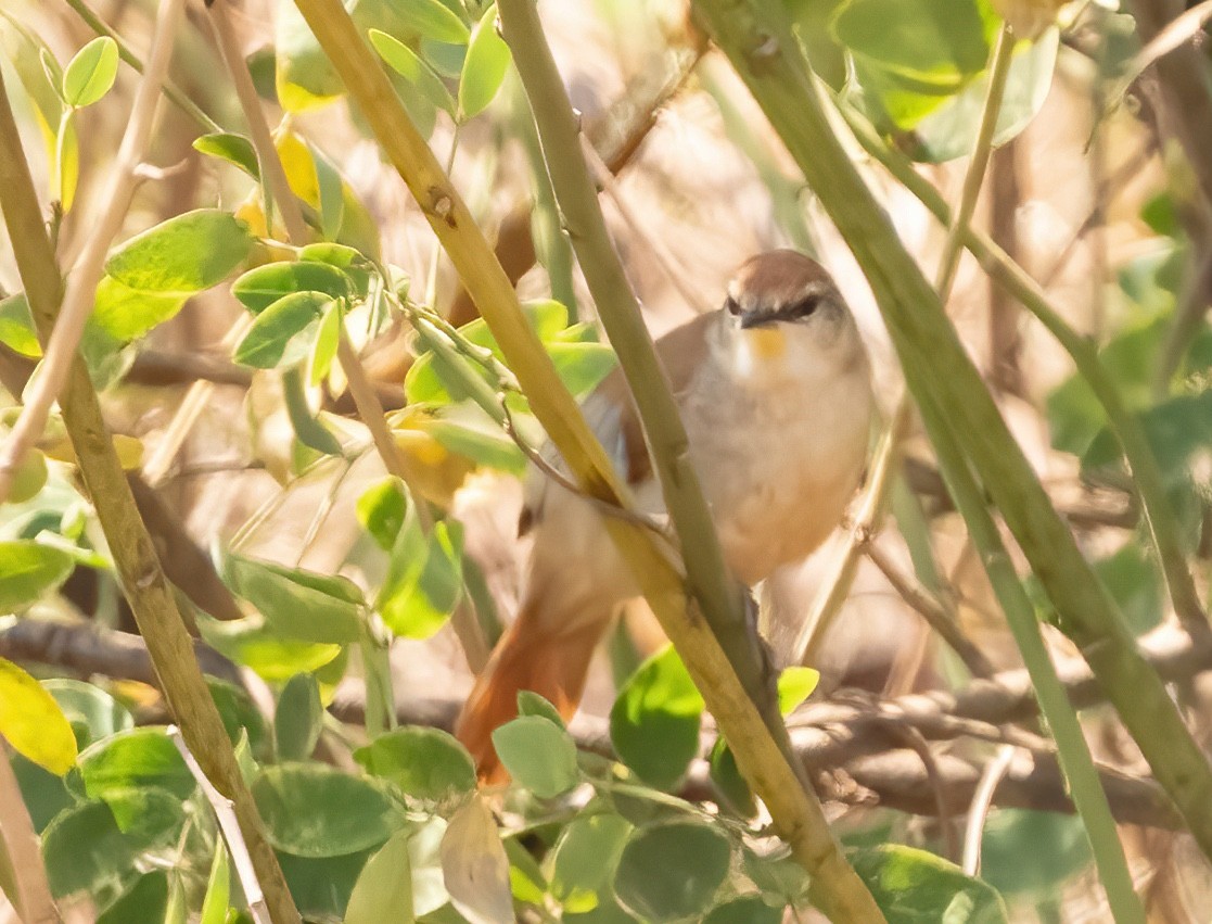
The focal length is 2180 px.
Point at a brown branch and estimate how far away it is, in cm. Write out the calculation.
Position in the image: (824, 731)
Opposite edges: (0, 655), (1153, 782)
Size in pixels = sqrt((1153 - 0)^2 + (782 - 655)^2) = 1160 px
True size: about 25.4 cm
Depth = focal length * true size / size in pixels = 2180 * 25.4 / 1160 = 47.7 cm
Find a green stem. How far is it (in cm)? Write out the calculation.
Position in the image: (903, 408)
Opposite edges: (816, 661), (1005, 26)
Size in pixels = sqrt((1005 - 816)^2 + (661 - 26)^2) = 663 px
True size: about 14.2 cm
Depth = focal length * true size / size in pixels = 2180 * 14.2 / 663 = 46.7 cm
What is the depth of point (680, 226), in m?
0.67
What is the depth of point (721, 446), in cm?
55.1
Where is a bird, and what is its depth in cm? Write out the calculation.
Position in the image: (742, 460)
Opposite edges: (458, 737), (847, 308)
Size in pixels = sqrt((847 - 458)^2 + (737 - 308)^2) = 579 px
True size: about 14.7 cm
Depth = focal length * true size / size in pixels = 2180 * 14.7 / 579 = 55.3 cm
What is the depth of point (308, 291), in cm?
39.1
